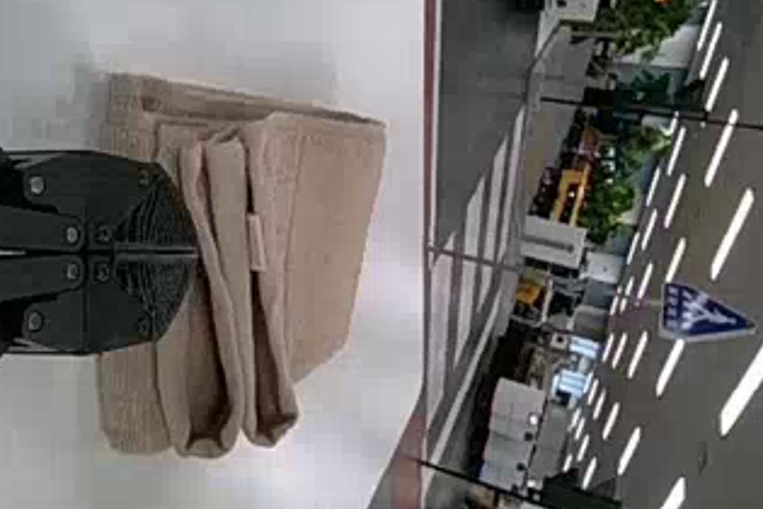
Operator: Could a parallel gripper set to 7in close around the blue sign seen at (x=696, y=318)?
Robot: no
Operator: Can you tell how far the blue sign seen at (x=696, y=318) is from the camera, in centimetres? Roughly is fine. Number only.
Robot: 295
